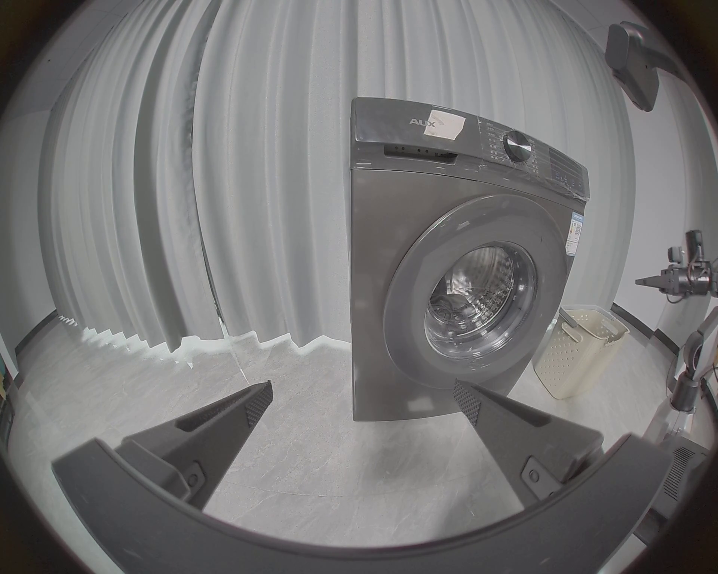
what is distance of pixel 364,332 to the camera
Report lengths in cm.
Relative to the camera, pixel 364,332 sits at a depth of 40.8 centimetres.
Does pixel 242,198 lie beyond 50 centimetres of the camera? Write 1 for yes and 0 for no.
1
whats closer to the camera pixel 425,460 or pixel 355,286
Of pixel 425,460 and pixel 355,286, the lower depth value goes to pixel 355,286.
